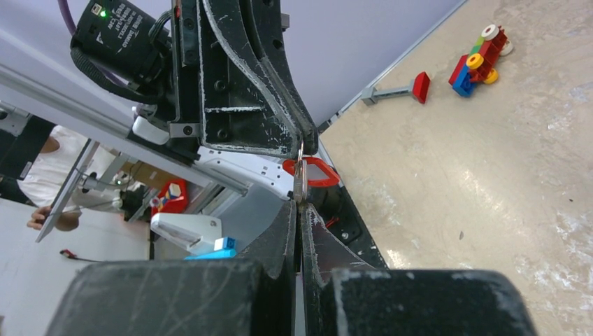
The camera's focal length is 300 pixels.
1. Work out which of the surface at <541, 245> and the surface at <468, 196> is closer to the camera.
surface at <541, 245>
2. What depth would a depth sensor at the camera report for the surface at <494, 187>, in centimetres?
50.5
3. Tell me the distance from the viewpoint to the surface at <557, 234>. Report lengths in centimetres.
42.7
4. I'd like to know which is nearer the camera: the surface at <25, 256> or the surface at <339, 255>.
surface at <339, 255>
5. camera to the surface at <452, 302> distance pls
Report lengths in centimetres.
3.1
